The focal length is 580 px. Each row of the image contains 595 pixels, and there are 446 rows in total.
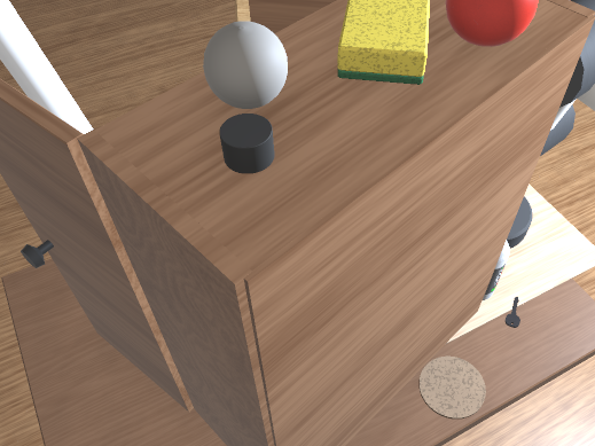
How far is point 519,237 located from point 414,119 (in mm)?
559

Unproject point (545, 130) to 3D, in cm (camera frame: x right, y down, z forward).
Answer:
(24.0, -9.0, 55.9)

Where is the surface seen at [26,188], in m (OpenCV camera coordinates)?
(-0.251, -0.032, 0.552)

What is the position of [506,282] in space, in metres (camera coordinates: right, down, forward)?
(0.313, 0.089, 0.862)

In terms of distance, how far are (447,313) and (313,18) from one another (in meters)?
0.393

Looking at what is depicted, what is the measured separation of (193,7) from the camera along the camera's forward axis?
266.0cm

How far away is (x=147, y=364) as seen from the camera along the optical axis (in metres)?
0.723

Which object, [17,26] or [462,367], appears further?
[462,367]

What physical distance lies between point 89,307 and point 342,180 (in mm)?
486

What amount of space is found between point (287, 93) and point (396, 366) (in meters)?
0.377

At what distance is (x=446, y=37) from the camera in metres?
0.465

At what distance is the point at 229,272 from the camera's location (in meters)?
0.323

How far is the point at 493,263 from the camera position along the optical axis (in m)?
0.728

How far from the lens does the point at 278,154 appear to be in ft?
1.260

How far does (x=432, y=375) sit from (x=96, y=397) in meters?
0.446

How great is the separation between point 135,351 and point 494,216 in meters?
0.452

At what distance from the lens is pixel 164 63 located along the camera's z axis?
2.391 meters

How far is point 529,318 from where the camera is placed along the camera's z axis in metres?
0.825

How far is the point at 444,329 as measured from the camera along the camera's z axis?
74.2cm
